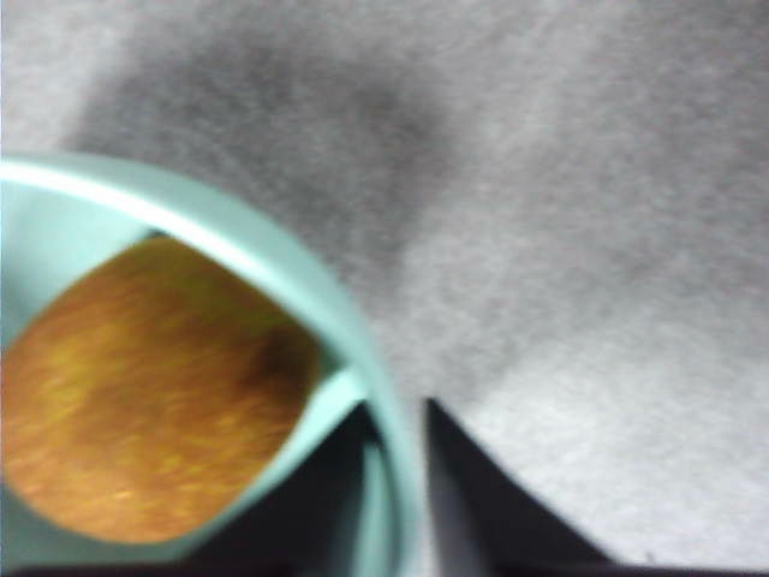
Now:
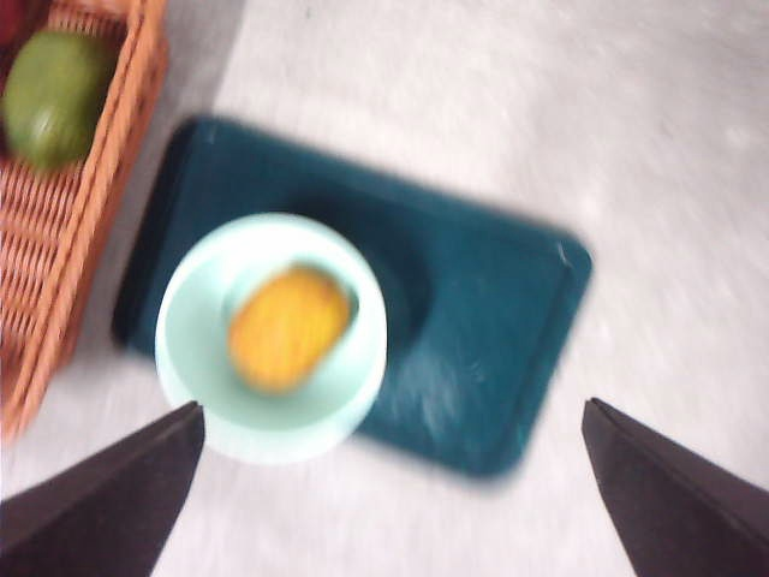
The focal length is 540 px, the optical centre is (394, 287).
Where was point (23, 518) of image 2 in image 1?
on the gripper
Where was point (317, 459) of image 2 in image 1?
out of view
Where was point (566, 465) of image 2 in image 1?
out of view
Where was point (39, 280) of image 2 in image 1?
out of view
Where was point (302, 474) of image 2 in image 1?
out of view
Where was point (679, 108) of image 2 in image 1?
out of view
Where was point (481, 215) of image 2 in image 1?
out of view
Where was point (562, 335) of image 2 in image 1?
out of view
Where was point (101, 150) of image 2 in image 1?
out of view
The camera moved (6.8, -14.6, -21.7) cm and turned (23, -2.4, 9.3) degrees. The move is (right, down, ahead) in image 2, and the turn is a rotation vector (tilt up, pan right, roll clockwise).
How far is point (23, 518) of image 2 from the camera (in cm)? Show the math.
Match in image 1: it moves with the camera, so can't triangulate
Depth ≈ 7.6 cm
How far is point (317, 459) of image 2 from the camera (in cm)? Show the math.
Match in image 1: out of view, so can't triangulate
Depth ≈ 33.7 cm
